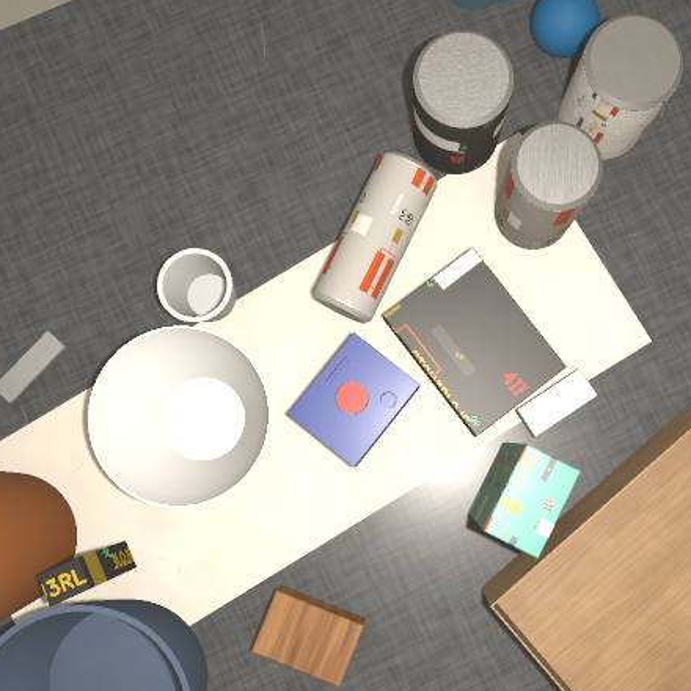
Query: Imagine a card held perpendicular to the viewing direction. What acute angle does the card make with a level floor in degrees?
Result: 8
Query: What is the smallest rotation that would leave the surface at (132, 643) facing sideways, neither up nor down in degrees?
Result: 90
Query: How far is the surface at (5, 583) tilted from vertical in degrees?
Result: 1
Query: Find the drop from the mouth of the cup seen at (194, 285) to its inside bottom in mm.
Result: 45
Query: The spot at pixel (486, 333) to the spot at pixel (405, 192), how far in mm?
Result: 130
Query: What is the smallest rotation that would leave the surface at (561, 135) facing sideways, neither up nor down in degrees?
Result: 90
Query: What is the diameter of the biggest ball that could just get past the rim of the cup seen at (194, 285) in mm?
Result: 51
